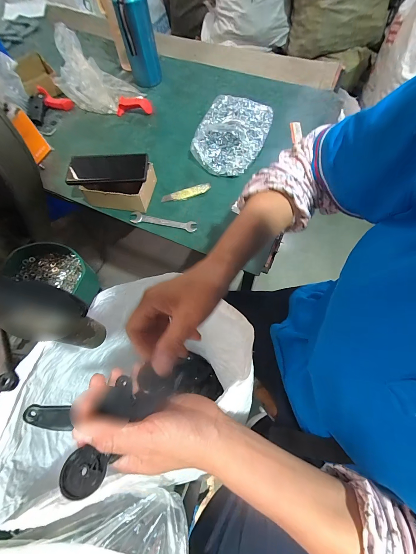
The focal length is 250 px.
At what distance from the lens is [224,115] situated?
24.04 inches

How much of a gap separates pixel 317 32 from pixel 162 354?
1619 mm

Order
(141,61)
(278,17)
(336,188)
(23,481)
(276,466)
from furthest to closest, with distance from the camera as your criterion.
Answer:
(278,17), (141,61), (23,481), (336,188), (276,466)

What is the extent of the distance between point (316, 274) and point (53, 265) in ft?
3.291

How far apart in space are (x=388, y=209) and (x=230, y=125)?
47.8 centimetres

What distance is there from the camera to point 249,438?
0.238 metres

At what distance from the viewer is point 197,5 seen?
1.444 m

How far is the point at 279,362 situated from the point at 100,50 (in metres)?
0.902

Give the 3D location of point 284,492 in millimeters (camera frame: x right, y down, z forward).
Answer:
(65, 184, 217)

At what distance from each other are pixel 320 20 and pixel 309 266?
3.553 feet

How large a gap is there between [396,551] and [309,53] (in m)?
1.815

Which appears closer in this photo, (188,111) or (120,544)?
(120,544)

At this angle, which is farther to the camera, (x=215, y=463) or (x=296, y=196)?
(x=296, y=196)

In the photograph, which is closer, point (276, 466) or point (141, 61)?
point (276, 466)

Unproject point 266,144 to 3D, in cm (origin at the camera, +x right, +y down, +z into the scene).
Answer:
(14.5, -32.7, 62.8)

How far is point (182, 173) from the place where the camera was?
1.890 ft

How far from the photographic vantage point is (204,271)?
256mm

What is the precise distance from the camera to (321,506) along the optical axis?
0.708 ft

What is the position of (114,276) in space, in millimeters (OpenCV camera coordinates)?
(-451, -3, 1221)

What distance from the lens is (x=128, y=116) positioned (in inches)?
24.73

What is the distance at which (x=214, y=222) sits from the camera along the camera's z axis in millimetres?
519

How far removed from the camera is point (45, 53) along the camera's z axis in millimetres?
664

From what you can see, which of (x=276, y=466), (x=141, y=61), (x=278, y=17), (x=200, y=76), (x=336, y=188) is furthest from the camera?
(x=278, y=17)
